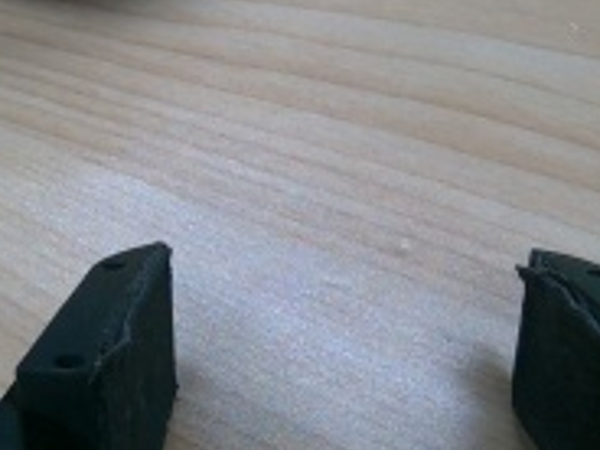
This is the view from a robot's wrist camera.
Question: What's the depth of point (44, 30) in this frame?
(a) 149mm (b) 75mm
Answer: a

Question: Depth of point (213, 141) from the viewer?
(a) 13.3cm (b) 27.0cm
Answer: a

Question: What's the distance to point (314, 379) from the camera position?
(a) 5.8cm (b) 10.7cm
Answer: b

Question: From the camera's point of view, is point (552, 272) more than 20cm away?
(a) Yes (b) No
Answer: b

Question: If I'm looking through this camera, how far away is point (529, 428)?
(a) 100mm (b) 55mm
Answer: a

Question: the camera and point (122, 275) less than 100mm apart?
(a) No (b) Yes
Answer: b

